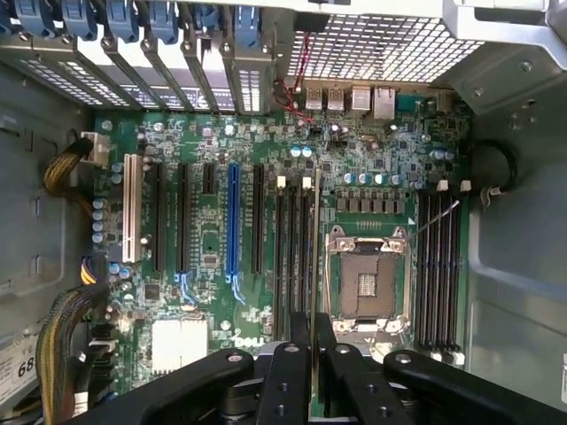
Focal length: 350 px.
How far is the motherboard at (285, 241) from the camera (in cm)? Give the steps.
Real size ≈ 31.9 cm
Edges: (94, 253), (465, 231)
Size in the image = √((465 − 94)² + (253 − 231)²) = 372 px
Depth = focal length × real size / size in the image = 350 × 31.9 / 372 = 30.0 cm
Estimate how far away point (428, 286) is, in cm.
30.6
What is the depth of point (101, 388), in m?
0.28
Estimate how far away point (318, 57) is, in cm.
22.6
